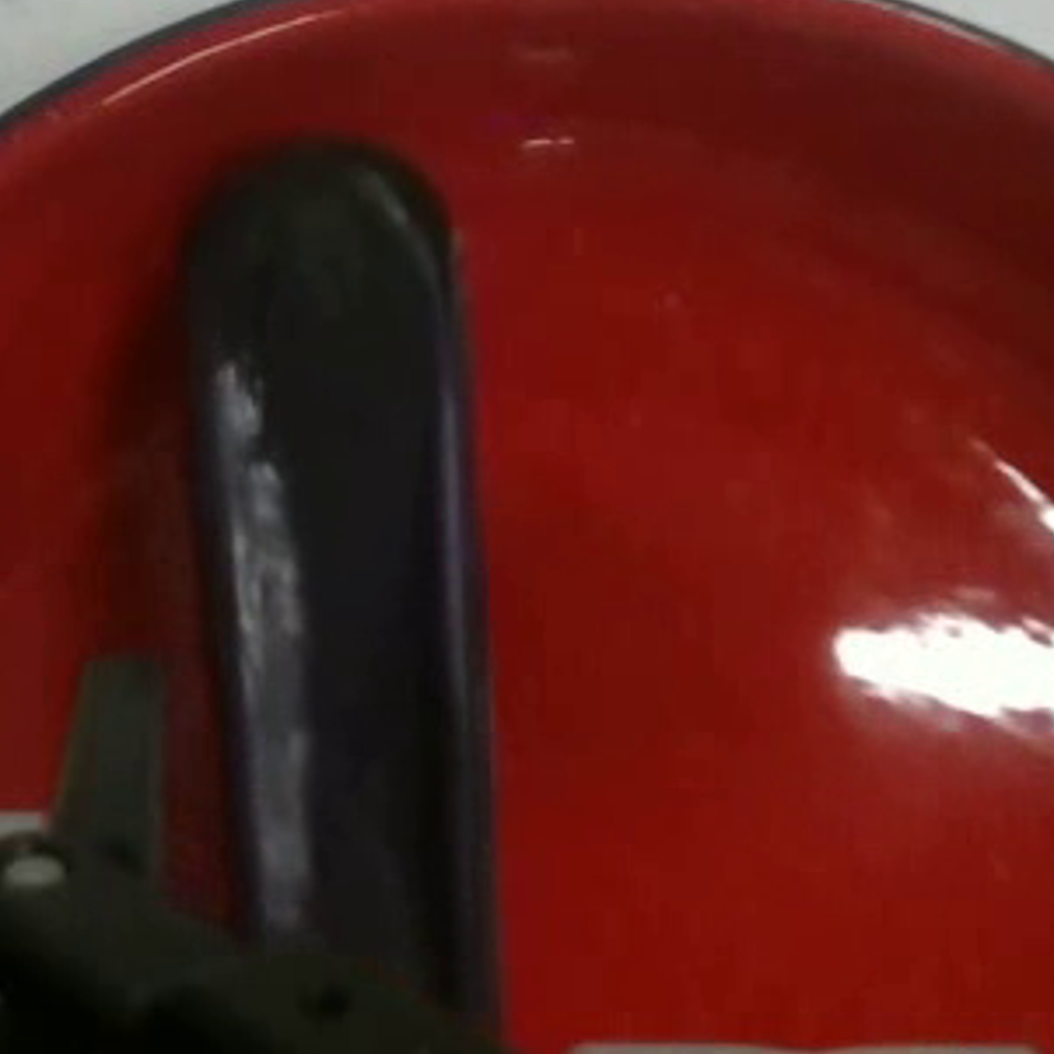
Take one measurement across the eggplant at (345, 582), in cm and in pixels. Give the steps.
Actual size ≈ 3.3 cm
Edge pixels: (208, 593), (466, 573)
Size in pixels = √((466 - 208)² + (593 - 573)²) = 259 px
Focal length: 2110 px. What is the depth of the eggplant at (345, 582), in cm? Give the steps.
Depth = focal length × actual size / size in pixels = 2110 × 3.3 / 259 = 26.9 cm
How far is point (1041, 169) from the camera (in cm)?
29.2
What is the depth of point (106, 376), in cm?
30.0
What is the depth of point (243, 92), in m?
0.297
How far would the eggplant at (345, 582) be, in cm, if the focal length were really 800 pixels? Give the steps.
Depth = focal length × actual size / size in pixels = 800 × 3.3 / 259 = 10.2 cm
